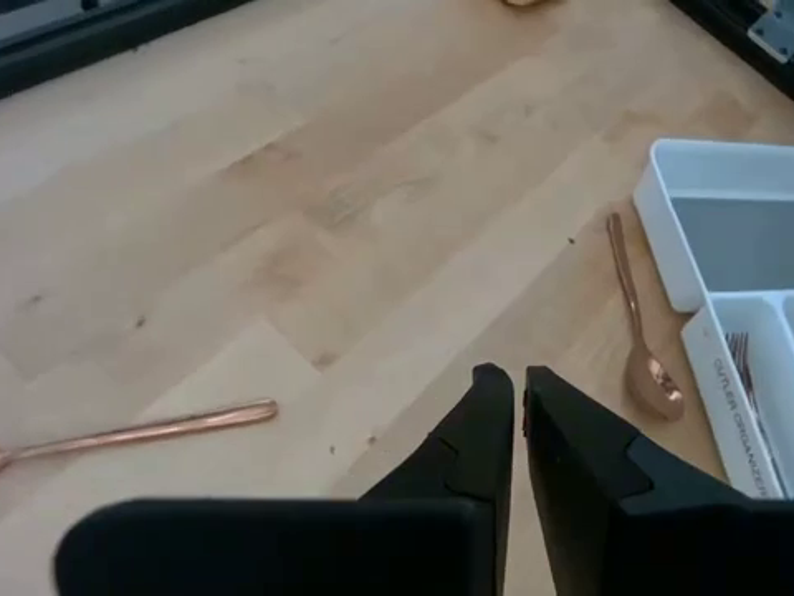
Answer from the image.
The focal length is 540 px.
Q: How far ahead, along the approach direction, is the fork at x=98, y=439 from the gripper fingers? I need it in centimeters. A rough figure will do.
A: About 12 centimeters.
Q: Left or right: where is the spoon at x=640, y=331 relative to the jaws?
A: Right.
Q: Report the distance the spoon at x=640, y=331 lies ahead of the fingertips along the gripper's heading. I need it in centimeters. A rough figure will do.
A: About 24 centimeters.
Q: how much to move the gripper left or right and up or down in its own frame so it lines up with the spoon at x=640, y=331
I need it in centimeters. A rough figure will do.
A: Right by 11 centimeters and down by 9 centimeters.
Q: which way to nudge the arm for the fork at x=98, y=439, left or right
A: Left.
